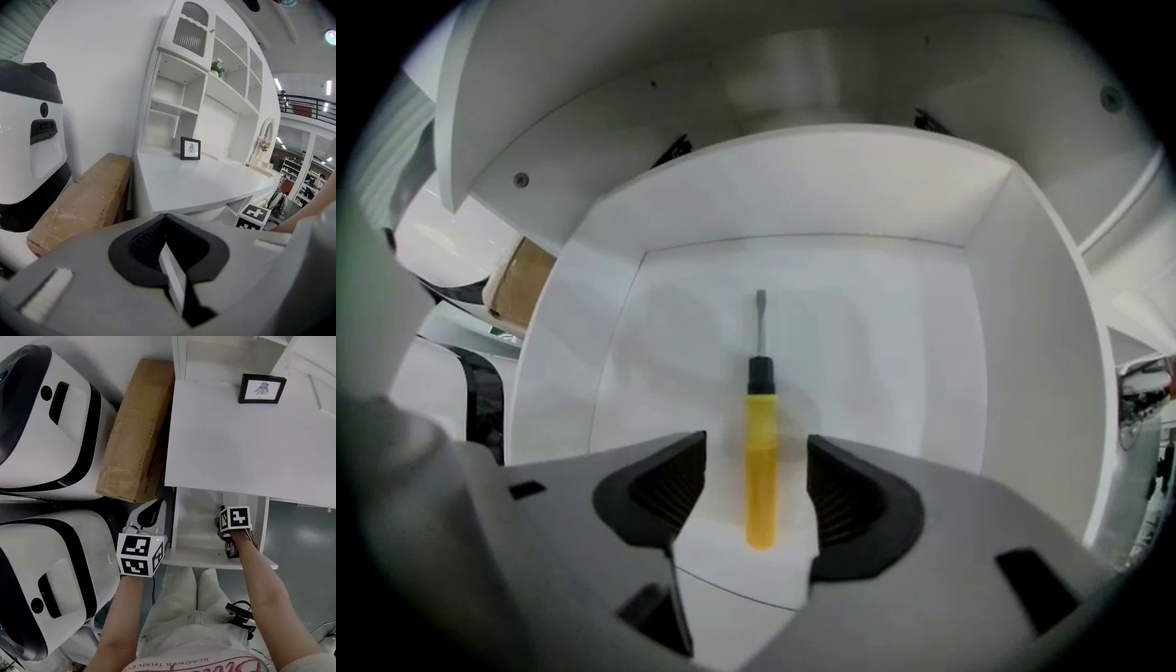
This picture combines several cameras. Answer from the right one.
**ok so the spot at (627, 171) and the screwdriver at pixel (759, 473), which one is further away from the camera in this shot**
the spot at (627, 171)

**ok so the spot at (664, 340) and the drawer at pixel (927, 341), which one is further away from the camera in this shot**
the spot at (664, 340)

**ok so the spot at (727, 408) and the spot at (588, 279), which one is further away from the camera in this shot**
the spot at (588, 279)

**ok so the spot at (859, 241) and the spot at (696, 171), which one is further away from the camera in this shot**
the spot at (859, 241)

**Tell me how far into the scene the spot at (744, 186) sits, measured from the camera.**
11 cm

